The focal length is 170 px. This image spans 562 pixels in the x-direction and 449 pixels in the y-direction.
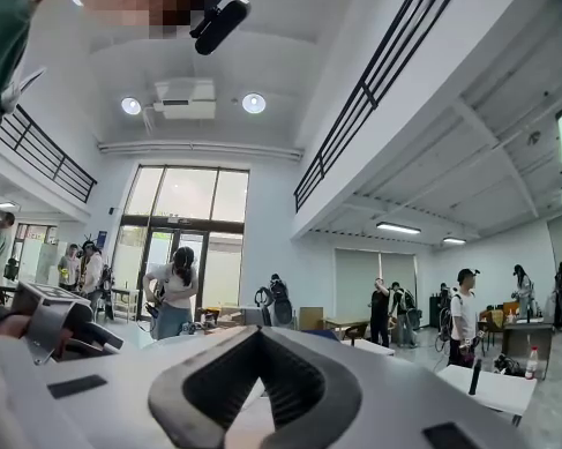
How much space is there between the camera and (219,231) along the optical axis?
4031 millimetres

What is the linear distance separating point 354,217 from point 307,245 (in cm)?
128.8

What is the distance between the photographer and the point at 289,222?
426.4 centimetres

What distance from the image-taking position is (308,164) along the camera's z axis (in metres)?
4.00

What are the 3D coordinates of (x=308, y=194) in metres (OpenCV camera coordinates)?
(0.575, -0.622, 3.618)

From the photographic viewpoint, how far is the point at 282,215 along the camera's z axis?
4.29m

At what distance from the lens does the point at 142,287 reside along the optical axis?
3.18 meters

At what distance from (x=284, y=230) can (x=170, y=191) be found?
3.20 meters

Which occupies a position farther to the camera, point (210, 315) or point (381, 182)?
point (210, 315)

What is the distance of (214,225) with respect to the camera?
13.260ft

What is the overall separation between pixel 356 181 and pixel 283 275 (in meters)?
2.59

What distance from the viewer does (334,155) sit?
107.36 inches

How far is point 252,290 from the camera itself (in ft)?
11.69

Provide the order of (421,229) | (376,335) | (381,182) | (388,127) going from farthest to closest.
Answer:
(421,229) → (376,335) → (381,182) → (388,127)

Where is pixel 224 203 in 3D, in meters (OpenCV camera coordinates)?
(-1.433, -0.544, 4.309)

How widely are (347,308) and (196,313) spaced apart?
355.3 cm

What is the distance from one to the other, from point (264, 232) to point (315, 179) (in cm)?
164.6

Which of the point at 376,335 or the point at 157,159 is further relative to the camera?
the point at 157,159

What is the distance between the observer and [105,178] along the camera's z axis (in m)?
3.48

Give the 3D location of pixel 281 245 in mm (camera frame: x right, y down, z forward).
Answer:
(3, 481, 4022)

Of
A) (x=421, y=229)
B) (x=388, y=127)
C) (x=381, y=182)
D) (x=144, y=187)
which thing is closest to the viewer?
(x=388, y=127)

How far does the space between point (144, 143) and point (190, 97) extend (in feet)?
6.52

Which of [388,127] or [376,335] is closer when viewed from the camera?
[388,127]
